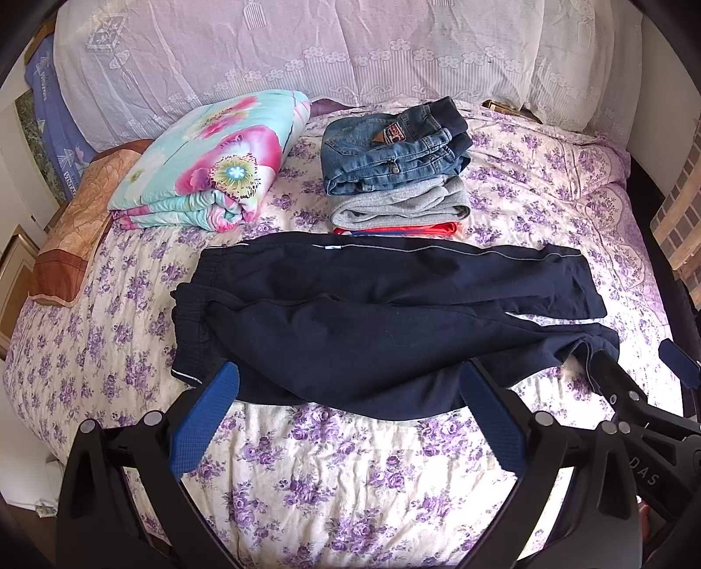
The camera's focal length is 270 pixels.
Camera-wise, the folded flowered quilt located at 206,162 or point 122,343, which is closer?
point 122,343

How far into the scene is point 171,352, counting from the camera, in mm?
334

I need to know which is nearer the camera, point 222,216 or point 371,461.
point 371,461

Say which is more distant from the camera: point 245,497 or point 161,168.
point 161,168

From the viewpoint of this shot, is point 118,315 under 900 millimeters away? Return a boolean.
True

